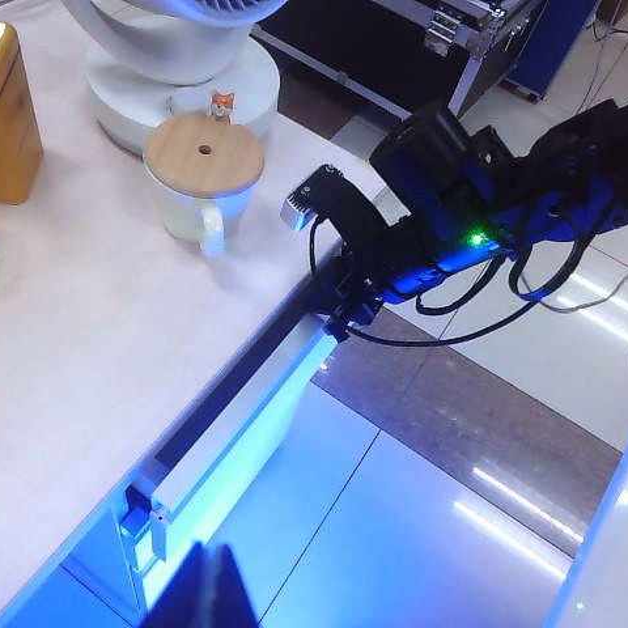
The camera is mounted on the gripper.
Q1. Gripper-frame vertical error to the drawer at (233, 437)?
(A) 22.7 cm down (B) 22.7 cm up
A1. (A)

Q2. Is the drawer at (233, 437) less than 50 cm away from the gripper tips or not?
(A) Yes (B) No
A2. (A)

